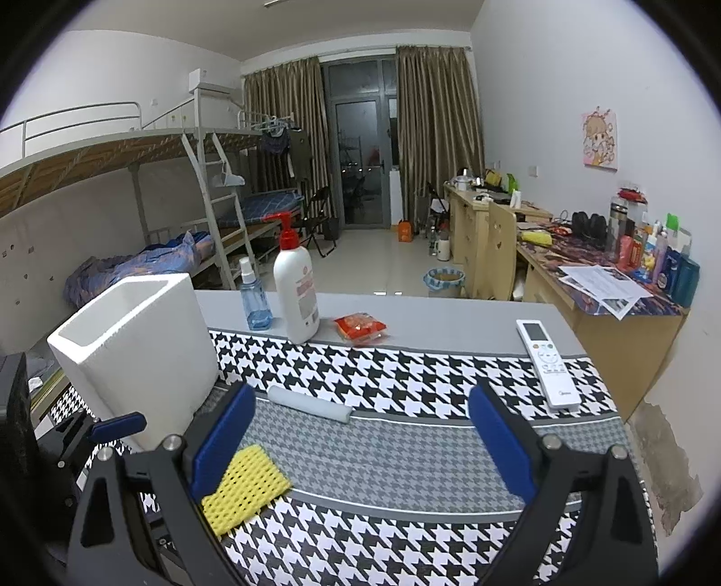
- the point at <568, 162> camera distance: 1125 millimeters
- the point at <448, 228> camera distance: 2837 millimeters
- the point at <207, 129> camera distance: 1609 millimeters
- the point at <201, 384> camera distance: 312 millimeters
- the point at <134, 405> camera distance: 196 millimeters
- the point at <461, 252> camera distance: 2393 millimeters
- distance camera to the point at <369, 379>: 350 millimeters
